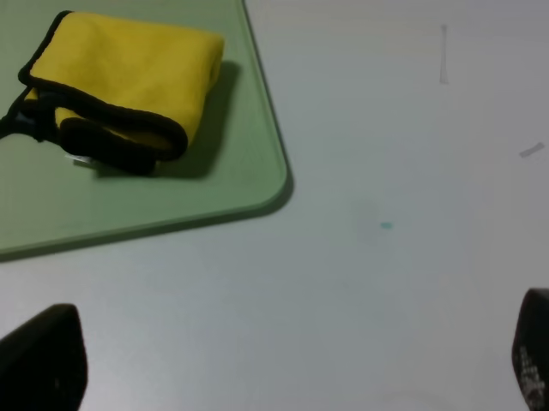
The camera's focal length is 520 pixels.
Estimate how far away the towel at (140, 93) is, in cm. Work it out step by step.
True span ~ 14.7 cm
Edge pixels: (29, 62), (201, 111)
Span in the image = sqrt((201 - 29)**2 + (111 - 62)**2) = 179 px
Distance from the camera = focal length * true span / span in the image = 520 * 14.7 / 179 = 42.7 cm
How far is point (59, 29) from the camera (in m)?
0.439
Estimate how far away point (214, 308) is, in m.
0.366
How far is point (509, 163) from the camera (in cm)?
42.6
